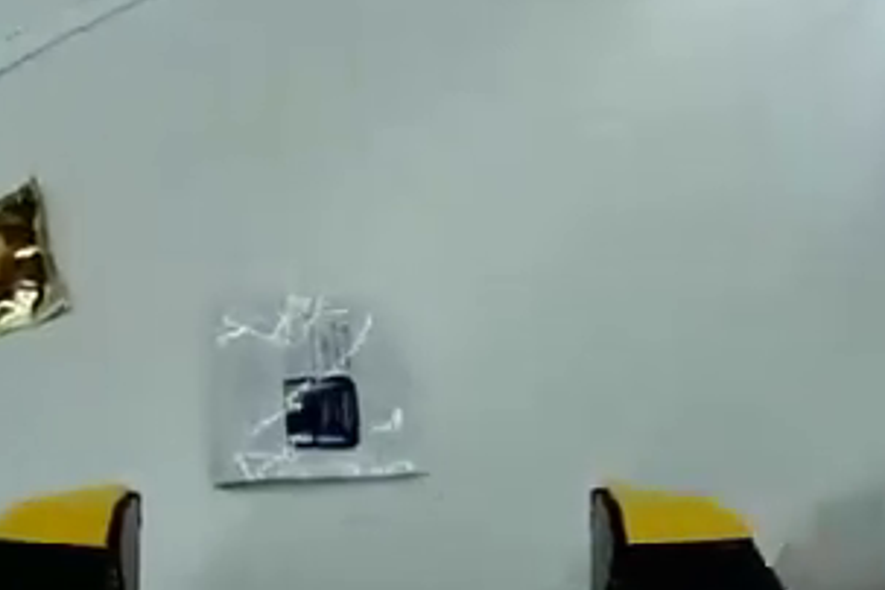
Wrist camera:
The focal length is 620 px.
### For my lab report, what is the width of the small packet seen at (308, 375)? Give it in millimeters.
About 59 mm, judging by the image.

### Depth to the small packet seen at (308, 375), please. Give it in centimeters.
18.8 cm from the camera.

